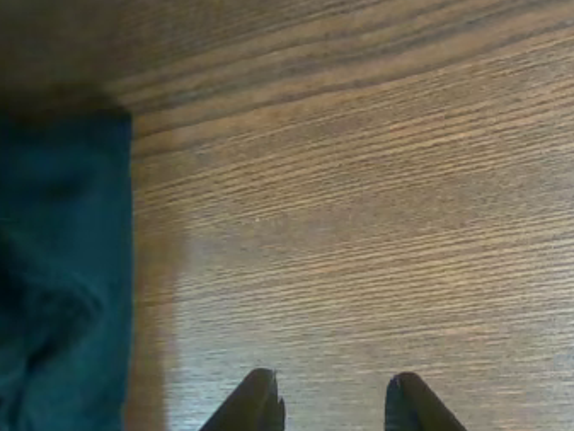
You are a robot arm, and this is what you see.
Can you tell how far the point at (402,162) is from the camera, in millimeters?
212mm
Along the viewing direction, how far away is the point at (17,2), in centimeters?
26.0cm
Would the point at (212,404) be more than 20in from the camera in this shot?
Nope
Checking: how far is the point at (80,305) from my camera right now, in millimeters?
266mm
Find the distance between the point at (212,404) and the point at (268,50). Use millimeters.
168mm
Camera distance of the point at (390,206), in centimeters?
21.8cm
